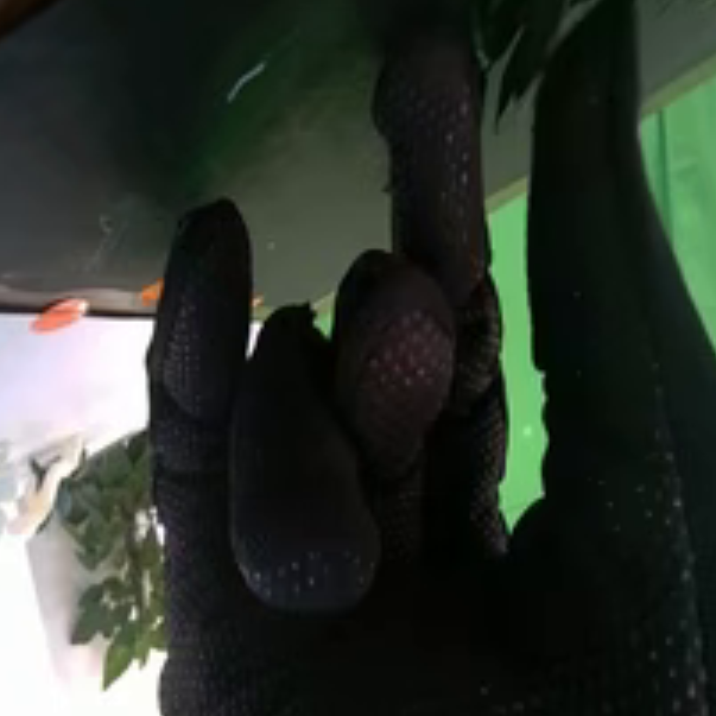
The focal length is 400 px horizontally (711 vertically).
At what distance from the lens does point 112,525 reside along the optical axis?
270.5 cm

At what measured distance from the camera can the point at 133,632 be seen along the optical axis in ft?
9.125

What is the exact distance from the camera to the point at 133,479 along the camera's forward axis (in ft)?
9.023

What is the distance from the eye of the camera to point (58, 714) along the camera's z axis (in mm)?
2510

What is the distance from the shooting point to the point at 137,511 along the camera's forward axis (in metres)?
2.821

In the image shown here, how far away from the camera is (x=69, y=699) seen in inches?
100.88

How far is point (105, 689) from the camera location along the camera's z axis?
108.31 inches

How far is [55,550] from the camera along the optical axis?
260.1cm

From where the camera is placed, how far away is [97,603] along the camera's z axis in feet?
8.830

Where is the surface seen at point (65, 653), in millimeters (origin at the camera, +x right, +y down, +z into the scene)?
(-1886, 1074, 2580)
